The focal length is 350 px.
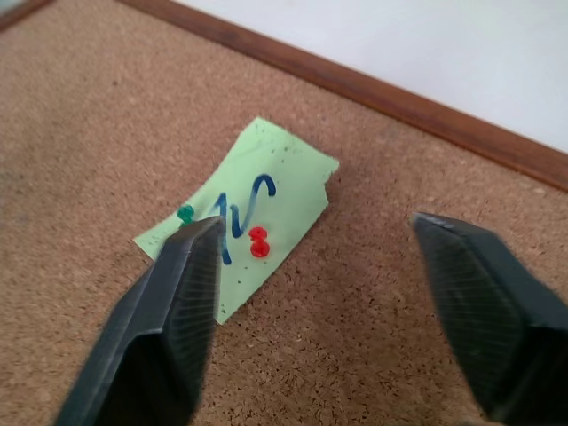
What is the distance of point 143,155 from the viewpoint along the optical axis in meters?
0.165

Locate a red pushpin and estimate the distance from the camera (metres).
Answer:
(258, 241), 0.134 metres

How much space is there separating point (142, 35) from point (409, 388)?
0.235 m

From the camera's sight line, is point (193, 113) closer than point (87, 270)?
No

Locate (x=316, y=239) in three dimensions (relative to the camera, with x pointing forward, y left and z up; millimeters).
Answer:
(134, -14, -10)

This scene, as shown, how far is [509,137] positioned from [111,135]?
0.186 m

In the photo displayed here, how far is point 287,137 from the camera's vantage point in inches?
6.33

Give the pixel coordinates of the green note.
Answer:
(243,208)

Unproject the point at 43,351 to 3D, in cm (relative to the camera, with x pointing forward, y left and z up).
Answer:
(12.2, 8.4, -4.9)

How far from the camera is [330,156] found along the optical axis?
15.4 centimetres

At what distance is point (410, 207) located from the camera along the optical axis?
5.41 inches

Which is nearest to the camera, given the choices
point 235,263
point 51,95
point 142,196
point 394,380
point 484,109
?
point 394,380

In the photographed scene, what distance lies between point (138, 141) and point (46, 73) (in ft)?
0.307

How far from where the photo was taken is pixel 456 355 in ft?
0.251

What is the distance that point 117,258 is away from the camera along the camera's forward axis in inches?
5.44

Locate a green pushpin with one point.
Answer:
(185,214)

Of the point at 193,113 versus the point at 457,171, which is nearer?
the point at 457,171

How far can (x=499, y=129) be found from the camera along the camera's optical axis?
0.500 feet

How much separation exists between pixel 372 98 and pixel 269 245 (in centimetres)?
9.1

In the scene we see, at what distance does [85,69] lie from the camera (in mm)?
205
